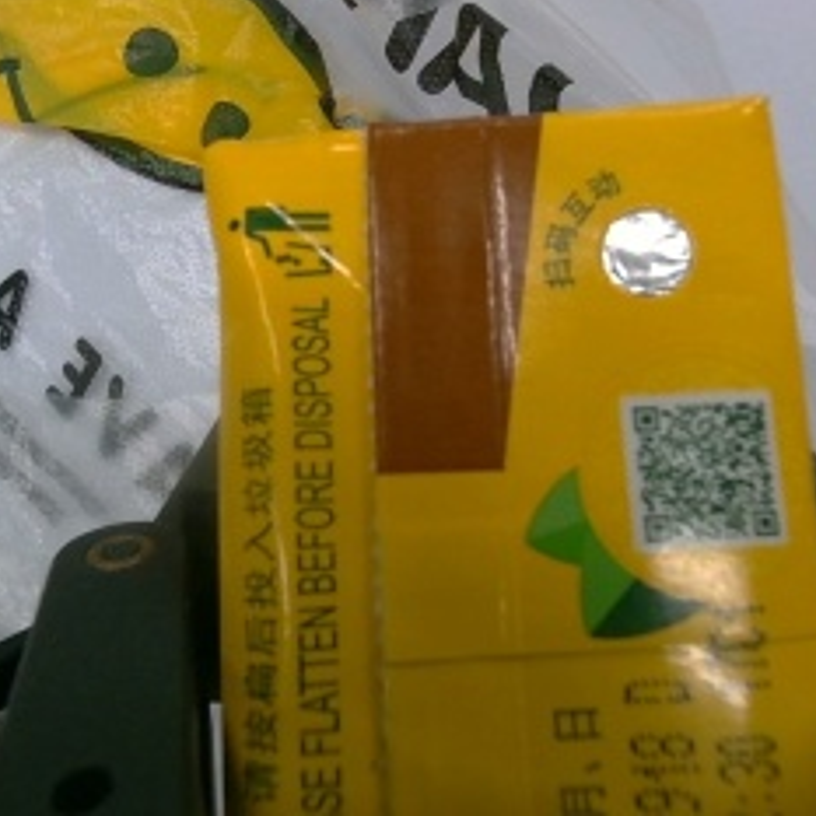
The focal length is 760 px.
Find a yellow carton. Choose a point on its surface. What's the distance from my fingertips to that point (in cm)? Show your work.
Where the fingertips would meet: pixel (496, 439), depth ≈ 11.2 cm
Yellow carton: pixel (527, 604), depth ≈ 6.5 cm
Forward = object depth - fingertip depth = 6.5 - 11.2 = -4.7 cm
Right of the fingertips ≈ -0.1 cm
Down from the fingertips ≈ 1.1 cm
Total distance = √(forward² + right² + down²) = √((-4.7)² + (-0.1)² + 1.1²) = 4.8 cm
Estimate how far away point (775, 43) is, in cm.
16.5
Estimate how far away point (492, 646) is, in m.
0.064
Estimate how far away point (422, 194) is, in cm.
6.8
